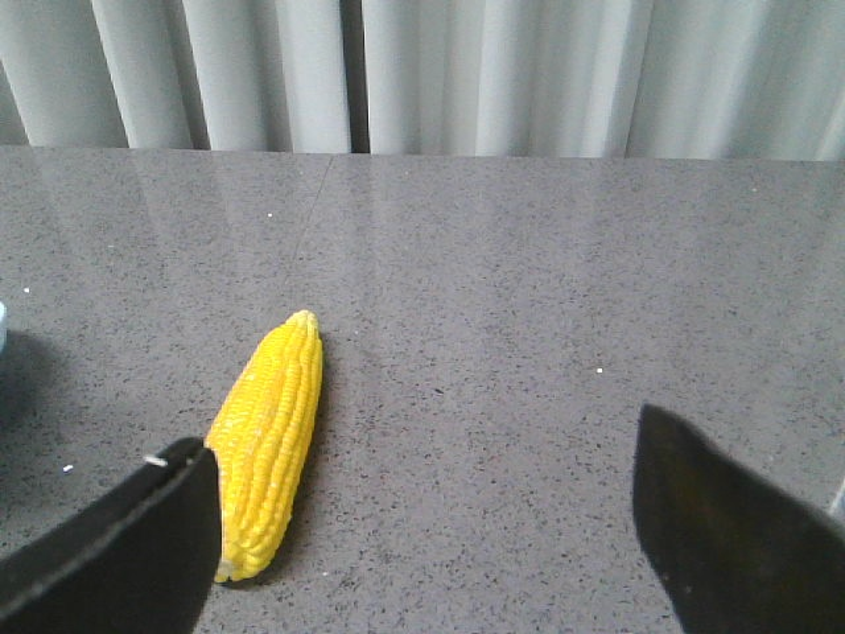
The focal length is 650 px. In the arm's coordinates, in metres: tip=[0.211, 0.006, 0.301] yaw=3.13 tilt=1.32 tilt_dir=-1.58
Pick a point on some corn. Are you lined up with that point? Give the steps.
Corn: at (259, 435)
Going straight down, the gripper lands: below the picture
Gap right in the picture ~ -0.088 m
Gap up in the picture ~ 0.146 m
Picture right, in the arm's axes = (cos(yaw), sin(yaw)) = (cos(3.13), sin(3.13)) = (-1.000, 0.012)
Picture up, in the arm's axes = (-sin(yaw), cos(yaw)) = (-0.012, -1.000)
Move = gap right * picture right + gap up * picture up = -0.088 * (-1.000, 0.012) + 0.146 * (-0.012, -1.000) = (0.086, -0.147) m
Target = tip + move = (0.211, 0.006) + (0.086, -0.147) = (0.297, -0.141) m
Distance to move = sqrt(0.086**2 + (-0.147)**2) = 0.170 m
Lined up (within 0.02 m)? 0.170 >= 0.02, so no
